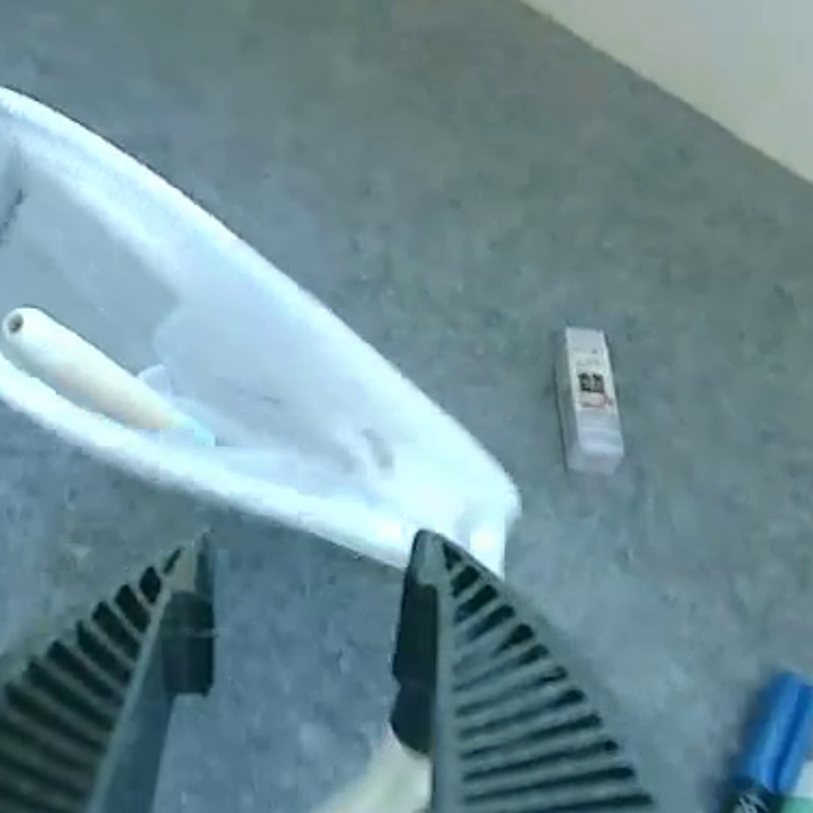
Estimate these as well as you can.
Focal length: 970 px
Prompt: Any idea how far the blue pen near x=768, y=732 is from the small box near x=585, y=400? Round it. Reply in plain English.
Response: In the real scene, the blue pen and the small box are separated by 5 inches, point to point.

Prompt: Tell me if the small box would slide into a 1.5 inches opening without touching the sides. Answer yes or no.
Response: Yes

